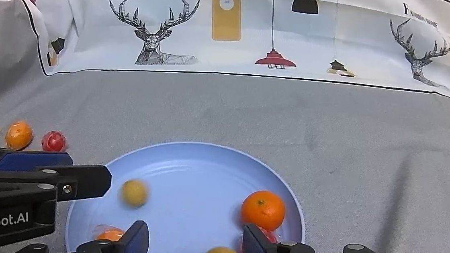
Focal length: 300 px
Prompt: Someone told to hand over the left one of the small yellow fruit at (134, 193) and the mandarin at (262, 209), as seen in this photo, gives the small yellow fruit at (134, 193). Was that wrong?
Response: no

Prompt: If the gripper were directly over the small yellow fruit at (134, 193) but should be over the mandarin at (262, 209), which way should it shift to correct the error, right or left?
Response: right

